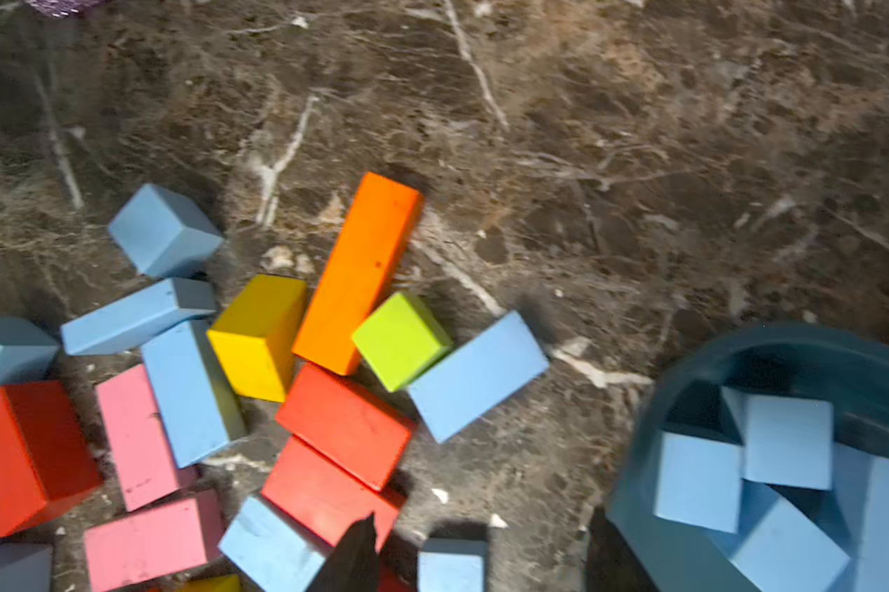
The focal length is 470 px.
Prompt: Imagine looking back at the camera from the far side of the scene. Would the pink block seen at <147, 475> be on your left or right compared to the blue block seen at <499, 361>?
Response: right

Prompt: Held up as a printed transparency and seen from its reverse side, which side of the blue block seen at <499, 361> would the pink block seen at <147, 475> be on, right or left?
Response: right

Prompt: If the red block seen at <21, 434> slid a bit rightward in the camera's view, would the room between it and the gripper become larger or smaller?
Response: smaller

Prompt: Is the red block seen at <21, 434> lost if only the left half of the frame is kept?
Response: no

